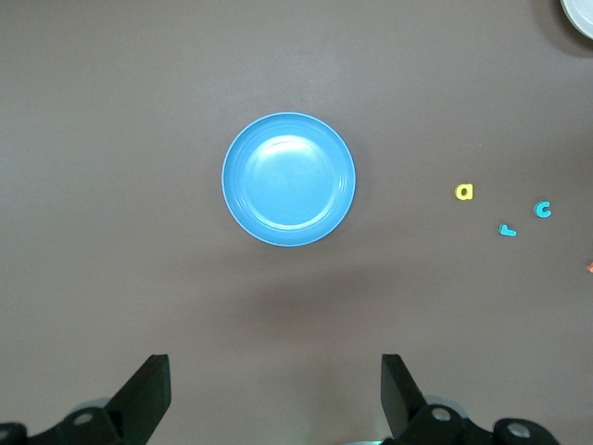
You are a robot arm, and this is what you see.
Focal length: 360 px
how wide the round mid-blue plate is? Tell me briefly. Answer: I'd say 7.8 inches.
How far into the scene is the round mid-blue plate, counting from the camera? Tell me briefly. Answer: The depth is 21.5 inches.
